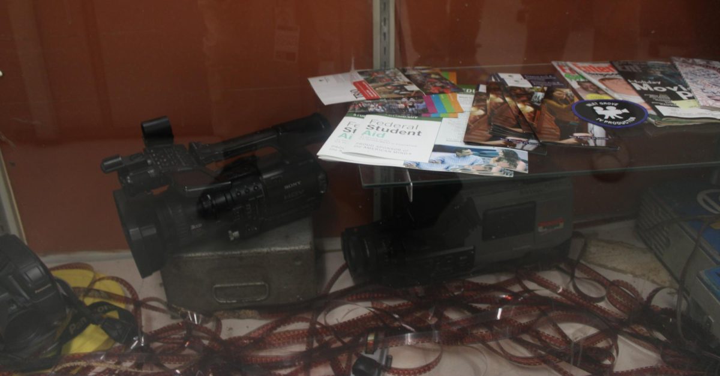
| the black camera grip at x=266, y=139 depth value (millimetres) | 1146 |
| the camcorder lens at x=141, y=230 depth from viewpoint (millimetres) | 1068 |
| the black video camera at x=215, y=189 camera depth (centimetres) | 107.6 |
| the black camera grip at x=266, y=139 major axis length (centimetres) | 20.1 |
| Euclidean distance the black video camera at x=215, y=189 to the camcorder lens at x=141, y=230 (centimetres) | 11.5 |
